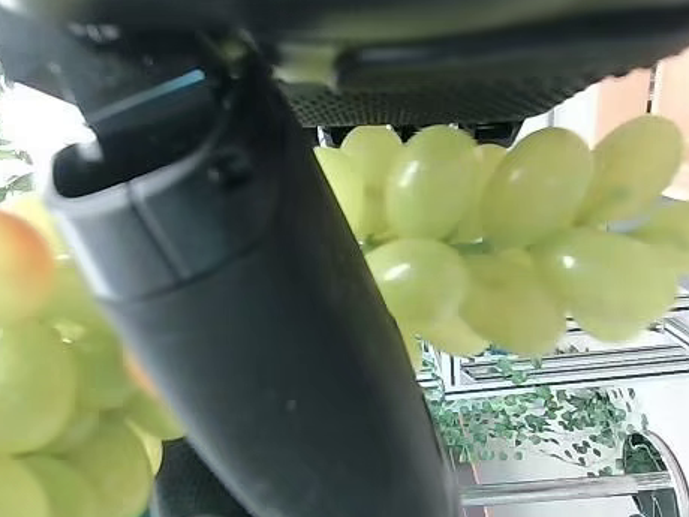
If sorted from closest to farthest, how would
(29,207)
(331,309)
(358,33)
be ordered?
(358,33), (331,309), (29,207)

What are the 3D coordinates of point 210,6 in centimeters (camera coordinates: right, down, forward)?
(-1.5, -2.9, 5.2)

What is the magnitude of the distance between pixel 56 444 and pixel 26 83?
8.3 centimetres

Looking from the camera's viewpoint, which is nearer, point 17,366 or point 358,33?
point 358,33

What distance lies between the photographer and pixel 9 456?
100 mm

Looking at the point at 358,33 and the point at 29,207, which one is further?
the point at 29,207

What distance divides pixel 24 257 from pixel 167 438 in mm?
60

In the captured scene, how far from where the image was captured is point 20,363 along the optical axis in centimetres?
10.0

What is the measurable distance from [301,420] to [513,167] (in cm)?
7.2

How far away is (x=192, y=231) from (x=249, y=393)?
3.4cm

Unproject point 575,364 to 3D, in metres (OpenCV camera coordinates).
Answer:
(0.550, 0.251, 1.051)

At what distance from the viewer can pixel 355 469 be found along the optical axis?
8.9cm

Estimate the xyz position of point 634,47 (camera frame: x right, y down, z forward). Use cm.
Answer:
(3.9, -2.8, 5.9)

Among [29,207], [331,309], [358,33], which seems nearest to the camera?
[358,33]

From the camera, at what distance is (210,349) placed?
70mm

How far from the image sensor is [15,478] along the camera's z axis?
0.321ft

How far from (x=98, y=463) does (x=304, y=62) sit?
0.105 metres

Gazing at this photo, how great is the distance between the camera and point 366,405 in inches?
3.39

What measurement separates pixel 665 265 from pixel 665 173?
0.023m

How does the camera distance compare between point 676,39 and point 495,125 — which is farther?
point 495,125

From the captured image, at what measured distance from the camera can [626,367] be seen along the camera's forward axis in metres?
1.010

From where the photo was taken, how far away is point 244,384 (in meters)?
0.078

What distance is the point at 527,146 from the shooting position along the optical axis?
103 millimetres
